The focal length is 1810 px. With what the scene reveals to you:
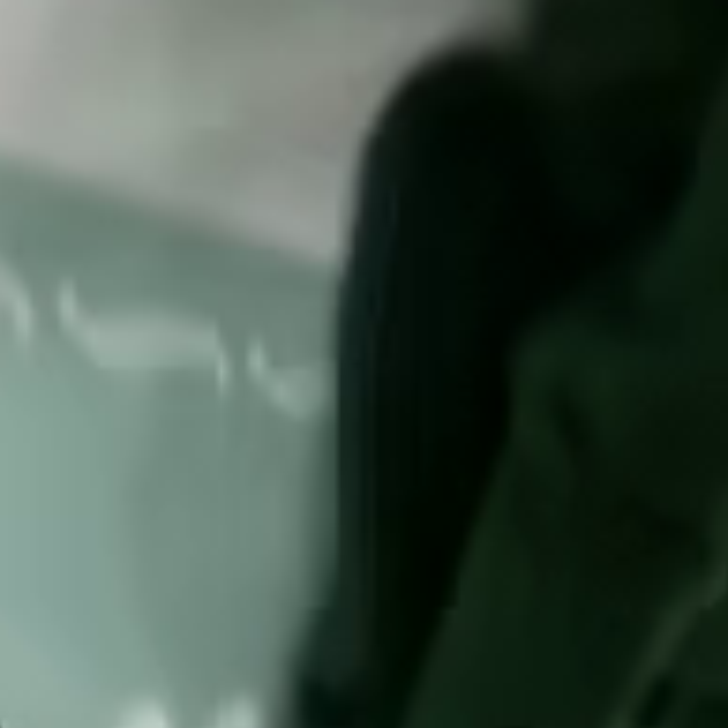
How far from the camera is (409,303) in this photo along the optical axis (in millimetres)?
280

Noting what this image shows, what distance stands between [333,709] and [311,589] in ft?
0.08

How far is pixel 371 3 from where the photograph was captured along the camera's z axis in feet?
0.88

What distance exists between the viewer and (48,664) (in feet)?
0.83

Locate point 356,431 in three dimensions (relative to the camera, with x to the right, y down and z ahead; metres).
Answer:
(-0.001, 0.011, 0.281)

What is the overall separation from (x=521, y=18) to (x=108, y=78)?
0.08 m

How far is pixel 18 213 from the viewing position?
0.766 feet

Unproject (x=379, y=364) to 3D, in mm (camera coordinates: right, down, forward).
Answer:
(2, 0, 278)

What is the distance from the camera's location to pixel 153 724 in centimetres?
27.1

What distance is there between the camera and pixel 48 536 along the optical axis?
24.8 centimetres

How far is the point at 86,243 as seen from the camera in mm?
242

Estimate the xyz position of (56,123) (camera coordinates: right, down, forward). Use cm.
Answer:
(-4.0, -3.1, 23.4)

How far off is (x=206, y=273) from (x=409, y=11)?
5.0cm

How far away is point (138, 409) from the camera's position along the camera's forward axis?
0.25 m

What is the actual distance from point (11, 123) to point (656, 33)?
0.366 feet

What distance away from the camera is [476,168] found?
28.2cm

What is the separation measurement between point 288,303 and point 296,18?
4.1 centimetres

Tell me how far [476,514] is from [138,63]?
101 mm
